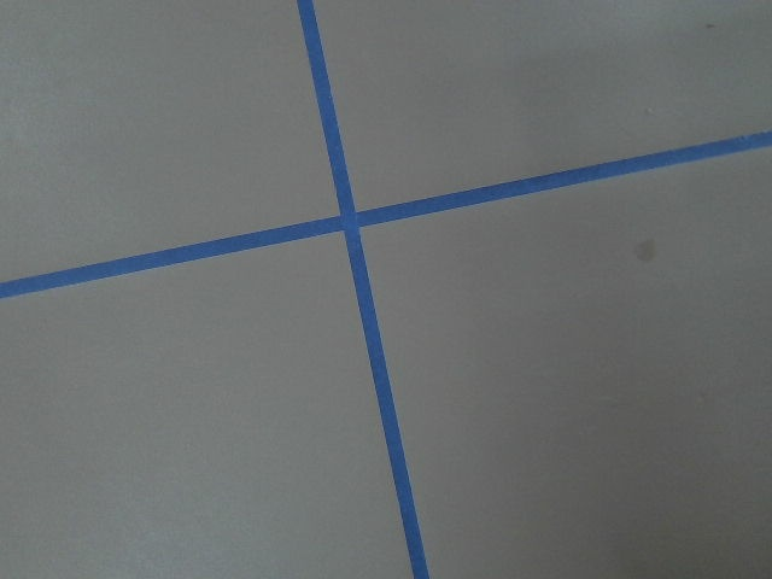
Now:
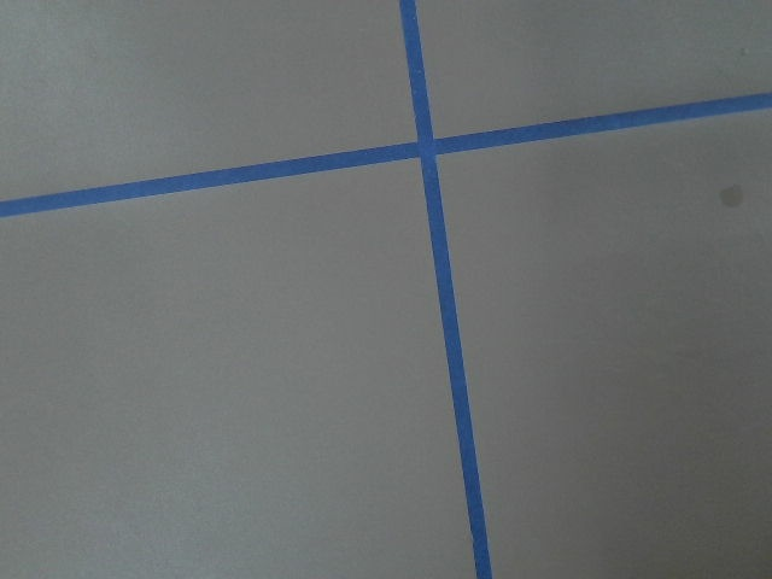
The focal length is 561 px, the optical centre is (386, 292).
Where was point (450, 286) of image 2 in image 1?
[381, 354]
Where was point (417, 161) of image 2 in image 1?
[341, 233]
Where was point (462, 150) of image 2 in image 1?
[384, 221]
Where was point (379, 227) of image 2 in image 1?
[307, 300]
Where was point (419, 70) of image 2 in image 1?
[337, 146]
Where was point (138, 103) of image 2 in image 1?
[61, 192]
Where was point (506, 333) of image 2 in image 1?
[438, 396]
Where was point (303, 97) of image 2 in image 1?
[225, 178]
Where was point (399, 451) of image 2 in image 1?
[342, 520]
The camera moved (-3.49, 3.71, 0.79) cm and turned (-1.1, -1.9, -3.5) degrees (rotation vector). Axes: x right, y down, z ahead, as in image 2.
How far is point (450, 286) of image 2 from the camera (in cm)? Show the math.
Match in image 1: (381, 354)
Lens distortion: small
Corrected for the turn = (381, 354) rotated by (1.1, 1.9, 3.5) degrees = (396, 343)
Disparity in y = 343 - 286 = 57 px
Pixels from centre = 343 - 292 = 51 px
Depth = (focal length * move down - pixels from centre * move ahead) / disparity = (561 * 3.71 - 51 * 0.79) / 57 = (2081.31 - 40.29) / 57 = 2041.02 / 57 = 35.8 cm
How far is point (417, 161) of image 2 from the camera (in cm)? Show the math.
Match in image 1: (341, 233)
Lens distortion: small
Corrected for the turn = (341, 233) rotated by (1.1, 1.9, 3.5) degrees = (364, 220)
Disparity in y = 220 - 161 = 59 px
Pixels from centre = 220 - 292 = -72 px
Depth = (focal length * move down - pixels from centre * move ahead) / disparity = (561 * 3.71 - (-72) * 0.79) / 59 = (2081.31 - (-56.88)) / 59 = 2138.19 / 59 = 36.2 cm
